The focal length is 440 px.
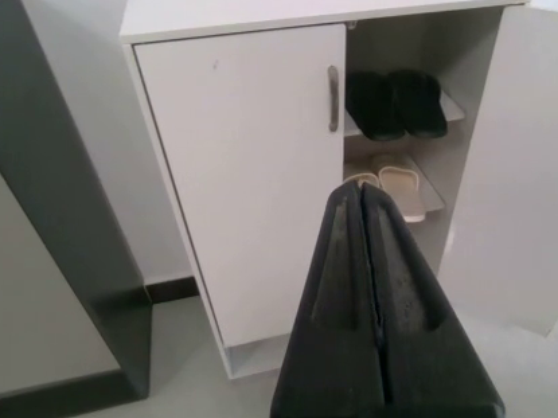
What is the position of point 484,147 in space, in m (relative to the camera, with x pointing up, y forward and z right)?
(0.098, 0.682, 0.324)

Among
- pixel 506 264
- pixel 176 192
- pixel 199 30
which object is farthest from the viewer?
pixel 506 264

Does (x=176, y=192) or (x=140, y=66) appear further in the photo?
(x=176, y=192)

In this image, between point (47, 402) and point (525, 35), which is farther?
point (47, 402)

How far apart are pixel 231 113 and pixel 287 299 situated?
0.401 meters

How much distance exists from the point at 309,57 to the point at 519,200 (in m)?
0.431

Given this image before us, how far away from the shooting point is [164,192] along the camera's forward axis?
3.200 ft

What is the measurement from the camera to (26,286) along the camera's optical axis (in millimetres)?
707

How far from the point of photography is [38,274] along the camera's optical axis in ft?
2.278

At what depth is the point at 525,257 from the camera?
77.0 centimetres

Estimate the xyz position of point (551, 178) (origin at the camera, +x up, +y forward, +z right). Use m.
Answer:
(0.048, 0.655, 0.421)

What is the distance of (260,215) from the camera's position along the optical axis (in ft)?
2.286

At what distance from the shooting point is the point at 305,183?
26.39 inches

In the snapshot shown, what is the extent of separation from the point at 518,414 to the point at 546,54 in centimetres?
74.4

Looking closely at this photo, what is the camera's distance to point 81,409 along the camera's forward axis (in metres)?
0.975

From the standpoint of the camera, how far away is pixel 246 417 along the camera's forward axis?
953 millimetres

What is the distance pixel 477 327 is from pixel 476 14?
0.734 metres

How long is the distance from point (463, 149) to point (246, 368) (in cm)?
66.0

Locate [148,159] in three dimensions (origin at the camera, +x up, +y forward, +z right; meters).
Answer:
(0.098, 0.917, -0.257)

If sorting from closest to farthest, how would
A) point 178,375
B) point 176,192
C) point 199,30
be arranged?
point 199,30 < point 176,192 < point 178,375

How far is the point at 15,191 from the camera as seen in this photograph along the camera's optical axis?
1.964 ft

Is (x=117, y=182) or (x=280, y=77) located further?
(x=117, y=182)

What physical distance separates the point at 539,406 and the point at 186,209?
857 millimetres
